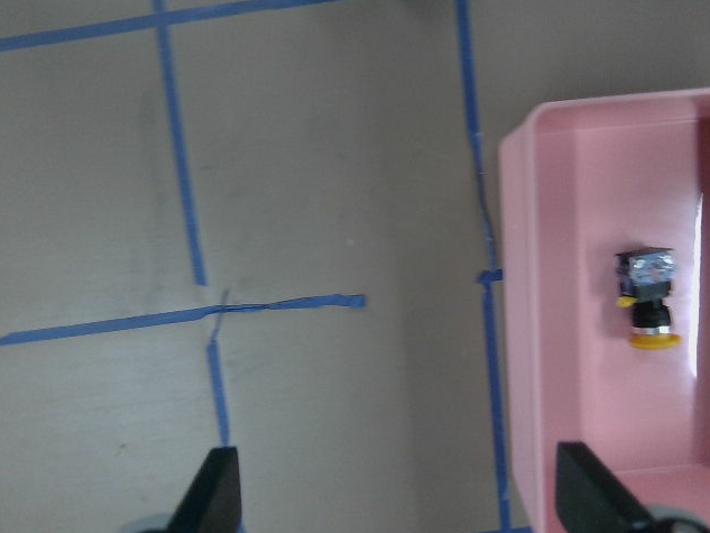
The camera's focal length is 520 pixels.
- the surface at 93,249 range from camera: 17.0 inches.
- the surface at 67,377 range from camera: 17.5 inches.
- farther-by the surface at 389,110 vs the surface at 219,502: 11.3 inches.
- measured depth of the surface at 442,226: 16.6 inches.
